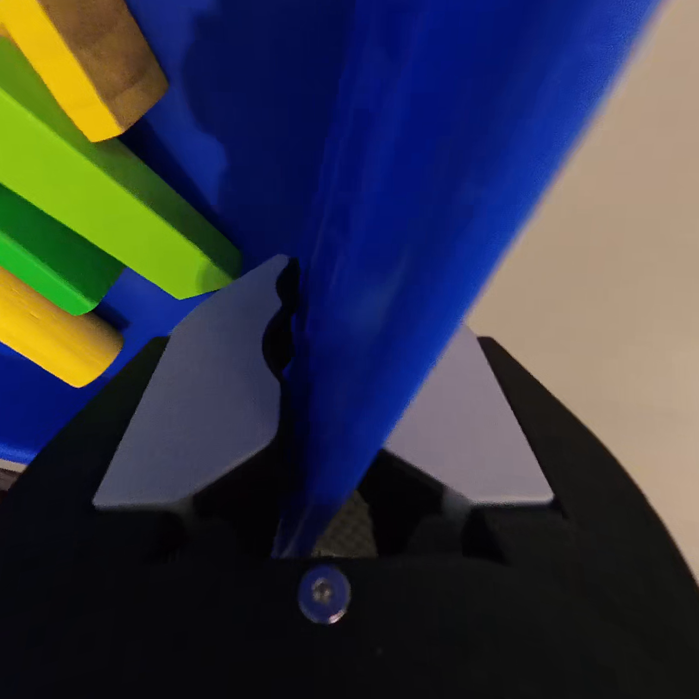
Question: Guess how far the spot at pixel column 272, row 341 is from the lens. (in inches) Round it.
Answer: Approximately 4 inches.

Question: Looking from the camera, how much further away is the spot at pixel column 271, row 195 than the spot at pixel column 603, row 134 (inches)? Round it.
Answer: Something like 1 inch.

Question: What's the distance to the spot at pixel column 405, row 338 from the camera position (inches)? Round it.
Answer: Roughly 2 inches.

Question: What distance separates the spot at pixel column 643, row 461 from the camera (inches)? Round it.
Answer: That's 10 inches.

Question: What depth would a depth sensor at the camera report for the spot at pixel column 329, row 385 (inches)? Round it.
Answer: The camera is 3 inches from the spot at pixel column 329, row 385.

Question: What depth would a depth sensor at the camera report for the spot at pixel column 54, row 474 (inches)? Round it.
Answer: 3 inches, roughly.

